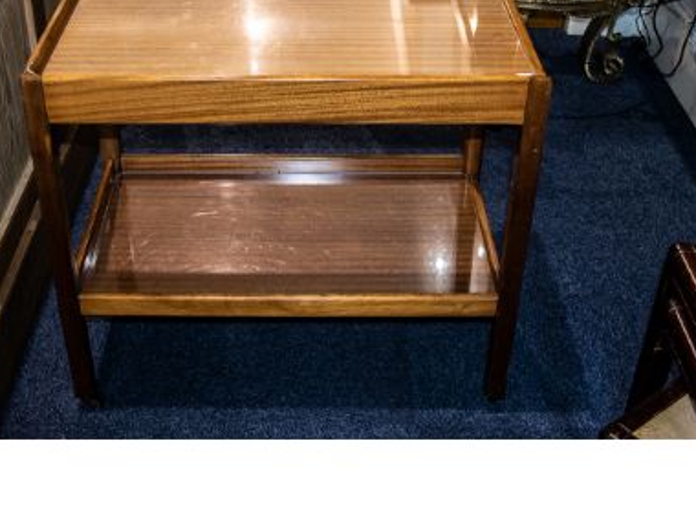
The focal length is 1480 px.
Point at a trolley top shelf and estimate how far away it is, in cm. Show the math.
Location: (284, 44)
Edges: (39, 44), (530, 44)
Apparent size = 530 - 39 = 491 px
Real size ≈ 73.3 cm
Distance = focal length * real size / apparent size = 1480 * 73.3 / 491 = 220.9 cm
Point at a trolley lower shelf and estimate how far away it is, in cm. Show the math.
Location: (286, 237)
Edges: (85, 237), (491, 240)
Apparent size = sqrt((491 - 85)^2 + (240 - 237)^2) = 406 px
Real size ≈ 68.7 cm
Distance = focal length * real size / apparent size = 1480 * 68.7 / 406 = 250.4 cm
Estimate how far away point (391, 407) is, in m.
2.454
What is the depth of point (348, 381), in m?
2.507
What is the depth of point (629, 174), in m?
3.091
